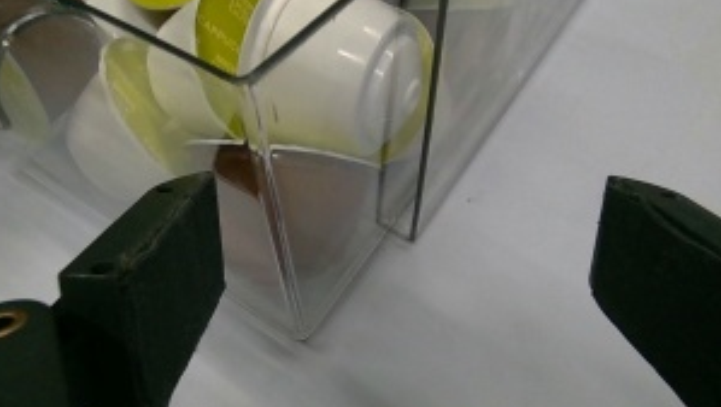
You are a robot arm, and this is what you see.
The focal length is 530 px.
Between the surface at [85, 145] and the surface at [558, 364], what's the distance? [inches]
5.6 in
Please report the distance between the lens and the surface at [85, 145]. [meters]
0.126 m
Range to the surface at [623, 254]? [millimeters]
88 mm
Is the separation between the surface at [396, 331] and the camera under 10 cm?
nope
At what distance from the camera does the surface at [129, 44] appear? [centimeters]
7.7 cm
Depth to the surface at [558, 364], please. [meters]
0.155 m
